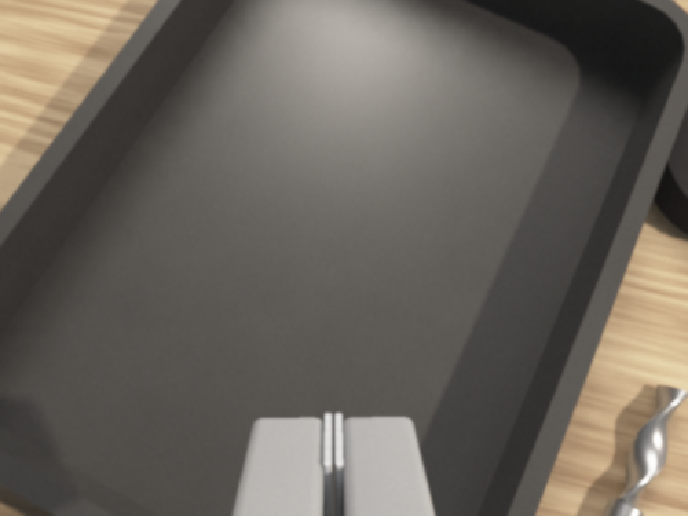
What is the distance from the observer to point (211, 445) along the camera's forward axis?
0.762ft

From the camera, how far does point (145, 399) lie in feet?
0.78

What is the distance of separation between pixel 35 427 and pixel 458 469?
0.16 metres

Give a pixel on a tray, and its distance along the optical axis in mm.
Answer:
[317, 234], 259 mm

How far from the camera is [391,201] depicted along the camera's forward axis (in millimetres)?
264

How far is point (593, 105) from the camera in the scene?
0.28 m

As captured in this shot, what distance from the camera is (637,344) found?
252 millimetres

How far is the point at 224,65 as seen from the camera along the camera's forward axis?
28.2cm

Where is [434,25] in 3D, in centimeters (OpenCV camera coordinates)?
(4.2, -10.9, 29.2)

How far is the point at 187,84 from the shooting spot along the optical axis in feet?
0.91

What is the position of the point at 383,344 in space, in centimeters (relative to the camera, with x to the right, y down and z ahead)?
(1.5, 3.4, 24.6)

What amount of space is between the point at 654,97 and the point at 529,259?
9.0 centimetres

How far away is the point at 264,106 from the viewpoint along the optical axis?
276mm

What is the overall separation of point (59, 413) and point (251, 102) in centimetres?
14.8

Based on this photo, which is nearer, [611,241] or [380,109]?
[611,241]

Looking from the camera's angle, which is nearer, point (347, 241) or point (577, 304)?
point (577, 304)
